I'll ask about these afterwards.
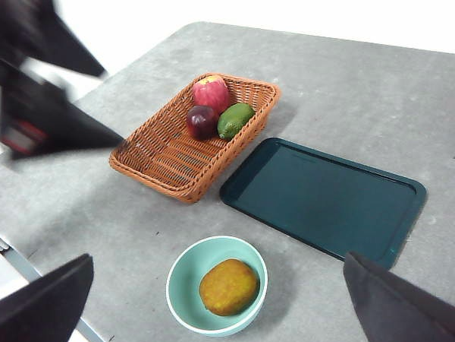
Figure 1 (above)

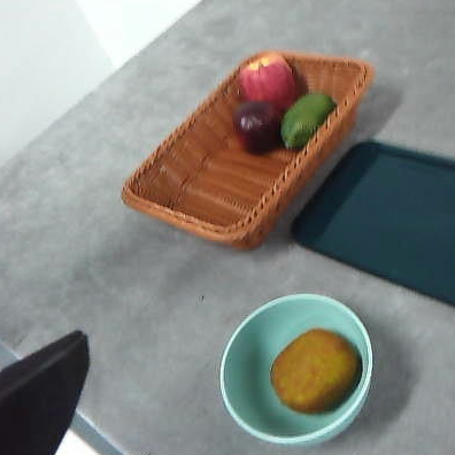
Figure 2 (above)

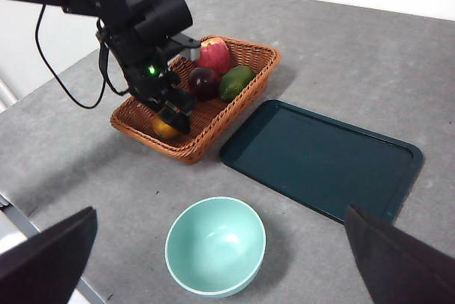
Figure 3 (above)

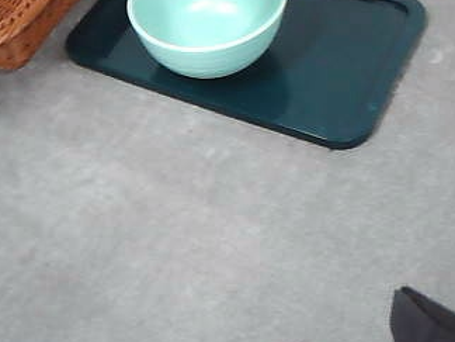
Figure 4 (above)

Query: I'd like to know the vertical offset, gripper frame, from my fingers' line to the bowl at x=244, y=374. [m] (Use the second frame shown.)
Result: Looks like 0.202 m down.
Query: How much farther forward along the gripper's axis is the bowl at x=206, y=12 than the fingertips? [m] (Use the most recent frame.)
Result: Estimated 0.429 m.
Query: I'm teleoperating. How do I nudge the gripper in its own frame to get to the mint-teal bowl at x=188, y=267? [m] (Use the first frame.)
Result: 0.039 m to the left, 0.192 m down and 0.268 m forward to get there.
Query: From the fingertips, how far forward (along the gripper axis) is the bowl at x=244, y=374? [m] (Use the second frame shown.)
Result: That'd be 0.251 m.
